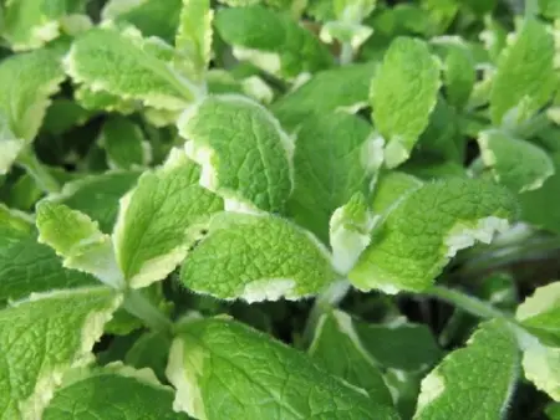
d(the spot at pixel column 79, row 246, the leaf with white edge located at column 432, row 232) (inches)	2.5
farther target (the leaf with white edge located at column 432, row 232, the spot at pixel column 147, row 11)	spot at pixel column 147, row 11
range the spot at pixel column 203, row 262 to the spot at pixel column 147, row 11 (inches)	4.1
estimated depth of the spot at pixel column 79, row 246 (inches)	9.1
